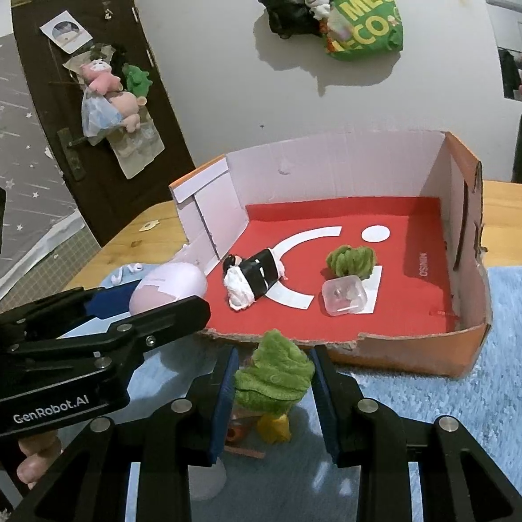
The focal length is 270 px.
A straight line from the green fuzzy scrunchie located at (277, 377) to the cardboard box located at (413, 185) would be 26.7 cm long.
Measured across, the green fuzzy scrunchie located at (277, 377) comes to 2.4 cm.
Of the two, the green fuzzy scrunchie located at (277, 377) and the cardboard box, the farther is the cardboard box.
